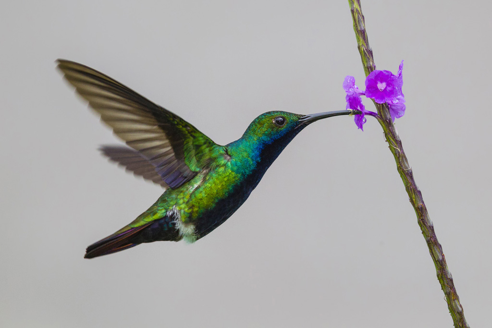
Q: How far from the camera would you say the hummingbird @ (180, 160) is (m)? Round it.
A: I'd say 0.25 m.
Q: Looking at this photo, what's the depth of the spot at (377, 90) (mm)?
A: The spot at (377, 90) sits about 217 mm away.
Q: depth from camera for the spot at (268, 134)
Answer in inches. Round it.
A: I'd estimate 9 in.
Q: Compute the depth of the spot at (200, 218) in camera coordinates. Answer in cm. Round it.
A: Looks like 25 cm.
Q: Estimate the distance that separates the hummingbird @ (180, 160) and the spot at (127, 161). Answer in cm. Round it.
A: approx 3 cm
